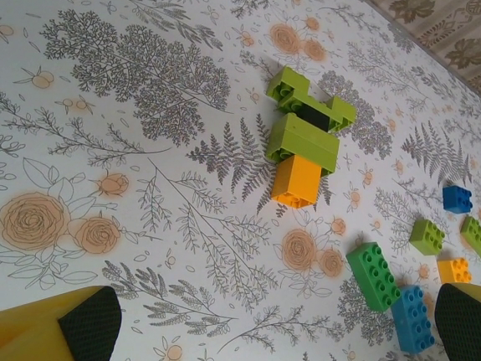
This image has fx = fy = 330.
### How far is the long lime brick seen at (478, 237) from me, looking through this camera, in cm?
45.0 centimeters

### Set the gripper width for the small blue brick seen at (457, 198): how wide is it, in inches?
1.5 inches

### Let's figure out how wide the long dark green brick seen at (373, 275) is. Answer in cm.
3.5 centimeters

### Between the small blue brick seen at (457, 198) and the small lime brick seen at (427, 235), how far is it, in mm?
94 millimeters

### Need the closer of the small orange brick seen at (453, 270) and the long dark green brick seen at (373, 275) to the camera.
the long dark green brick

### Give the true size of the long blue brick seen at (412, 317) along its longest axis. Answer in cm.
6.7 centimeters

